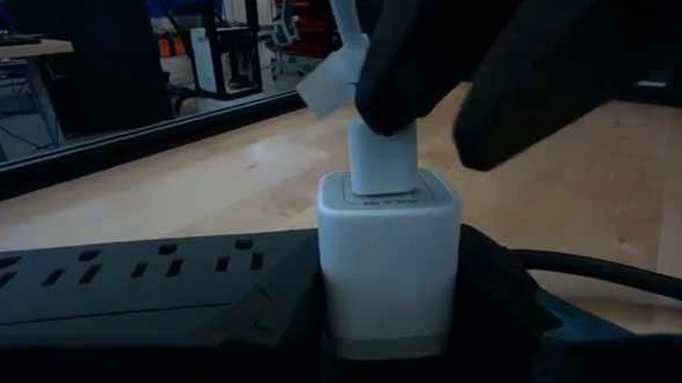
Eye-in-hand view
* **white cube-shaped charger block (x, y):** (384,265)
